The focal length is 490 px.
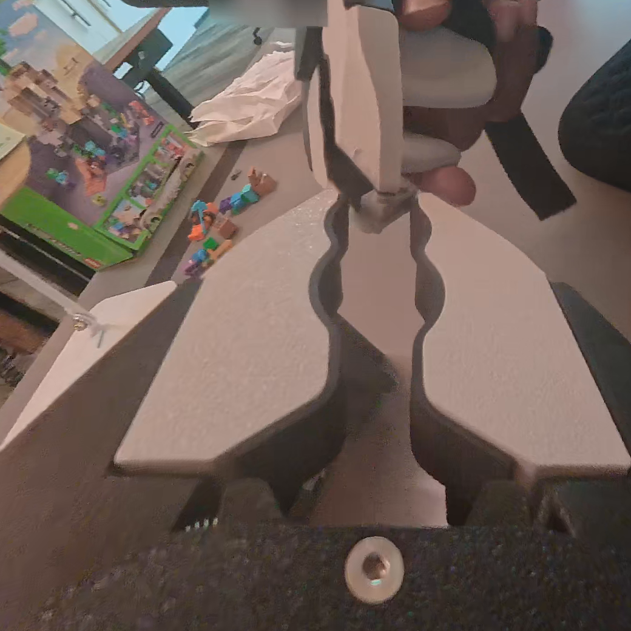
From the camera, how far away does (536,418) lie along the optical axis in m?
0.07

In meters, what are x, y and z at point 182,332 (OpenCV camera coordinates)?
(-0.021, 0.001, 0.087)

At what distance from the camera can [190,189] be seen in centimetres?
64.0

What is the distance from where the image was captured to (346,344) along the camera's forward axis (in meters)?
0.25

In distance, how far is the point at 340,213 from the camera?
11.7 centimetres

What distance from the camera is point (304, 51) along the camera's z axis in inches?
7.60

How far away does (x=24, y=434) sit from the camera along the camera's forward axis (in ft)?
0.25

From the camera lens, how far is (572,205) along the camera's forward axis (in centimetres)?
23.7

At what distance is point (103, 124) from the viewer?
59.5cm

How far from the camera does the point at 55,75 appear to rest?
0.56 meters

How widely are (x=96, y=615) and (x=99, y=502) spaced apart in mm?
15

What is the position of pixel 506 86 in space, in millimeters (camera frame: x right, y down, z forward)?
(82, -99, 186)

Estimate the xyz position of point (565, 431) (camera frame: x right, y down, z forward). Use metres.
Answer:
(0.035, 0.015, 0.067)

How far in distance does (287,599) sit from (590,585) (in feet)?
0.10
